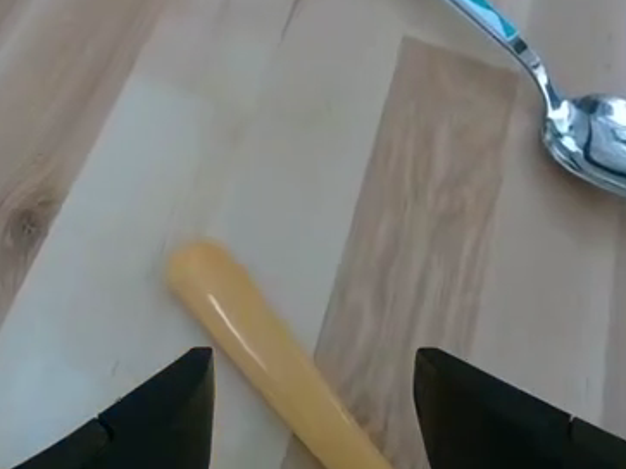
Query: does the gripper need to shift right to line up with the orange handle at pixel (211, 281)
Result: Nope
Query: How far away along the pointing direction is the orange handle from the gripper fingertips? (Unit: m) Leave out the unit.
Result: 0.058
